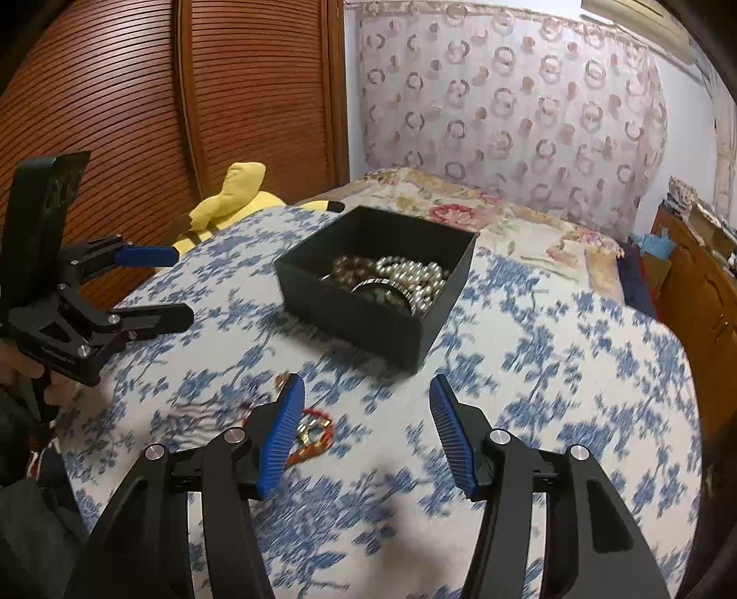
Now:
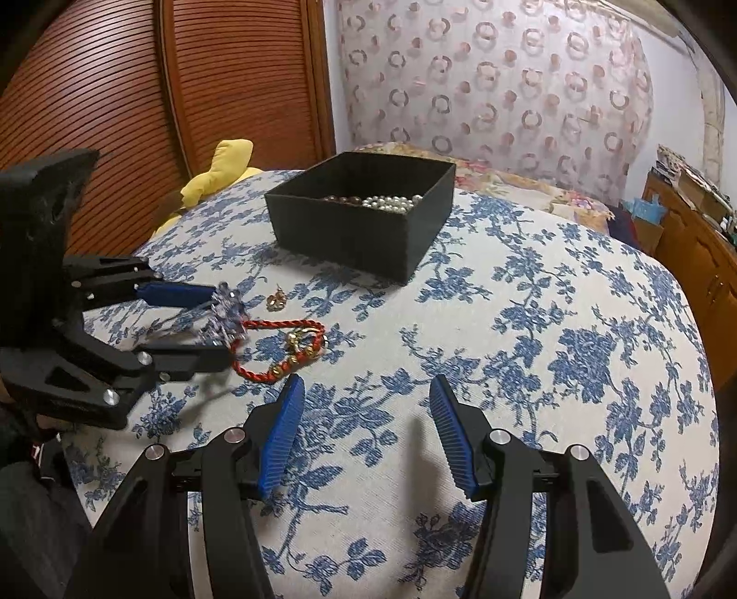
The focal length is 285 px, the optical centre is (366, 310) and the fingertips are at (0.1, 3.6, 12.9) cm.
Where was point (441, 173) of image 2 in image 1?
[461, 251]
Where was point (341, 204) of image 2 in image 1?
[355, 287]
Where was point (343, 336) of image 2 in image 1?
[351, 429]
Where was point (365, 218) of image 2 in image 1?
[380, 311]
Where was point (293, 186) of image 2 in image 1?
[305, 248]
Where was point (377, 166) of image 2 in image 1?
[393, 225]
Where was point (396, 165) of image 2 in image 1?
[413, 227]
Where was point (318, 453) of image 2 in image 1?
[323, 540]
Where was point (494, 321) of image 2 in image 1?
[498, 419]
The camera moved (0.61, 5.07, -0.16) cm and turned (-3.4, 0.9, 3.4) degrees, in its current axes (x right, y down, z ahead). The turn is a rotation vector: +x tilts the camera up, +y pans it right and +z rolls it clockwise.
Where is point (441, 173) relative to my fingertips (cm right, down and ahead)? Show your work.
Same point in image 1: (461, 251)
Lens distortion: too large to triangulate
Estimated depth ≈ 24.7 cm
Right of the camera ≈ 7.3 cm
Down from the camera ≈ -13.2 cm
Offset = (right, down, depth) − fingertips = (7.3, -13.2, 24.7) − (0.1, 3.6, 12.9) = (7.2, -16.8, 11.8) cm
Between the fingers? no
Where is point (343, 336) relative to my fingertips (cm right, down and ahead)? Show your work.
Same point in image 1: (351, 429)
Lens distortion: too large to triangulate
Estimated depth ≈ 17.7 cm
Right of the camera = (x − centre x) × depth / focal length = (343 − 366) × 17.7 / 285 = -1.4 cm
Down from the camera = (y − centre y) × depth / focal length = (336 − 310) × 17.7 / 285 = 1.6 cm
Offset = (right, down, depth) − fingertips = (-1.4, 1.6, 17.7) − (0.1, 3.6, 12.9) = (-1.5, -2.0, 4.8) cm
Between the fingers? no
